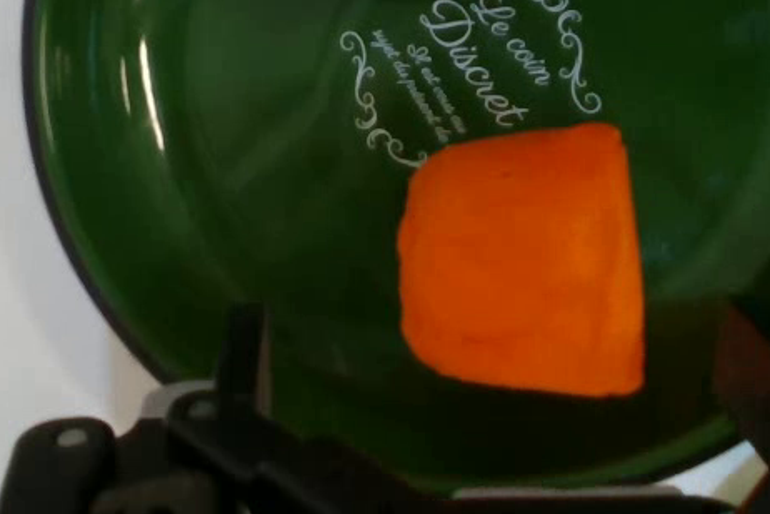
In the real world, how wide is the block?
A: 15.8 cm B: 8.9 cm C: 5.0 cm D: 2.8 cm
C

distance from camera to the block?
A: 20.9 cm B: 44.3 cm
A

